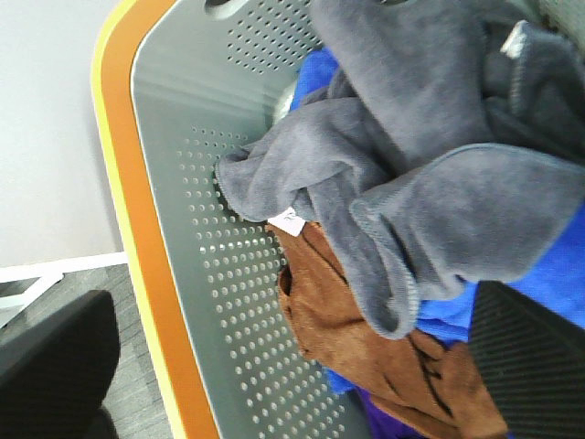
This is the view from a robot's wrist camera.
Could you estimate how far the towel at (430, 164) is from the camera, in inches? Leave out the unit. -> 9.8
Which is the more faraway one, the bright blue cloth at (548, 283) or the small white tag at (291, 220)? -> small white tag
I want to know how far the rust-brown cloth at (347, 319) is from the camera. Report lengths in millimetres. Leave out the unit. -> 338
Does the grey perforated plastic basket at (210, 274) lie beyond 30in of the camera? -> No
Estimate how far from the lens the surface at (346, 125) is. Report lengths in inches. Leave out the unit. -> 11.8
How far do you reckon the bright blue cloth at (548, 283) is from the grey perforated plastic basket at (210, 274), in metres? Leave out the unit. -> 0.210
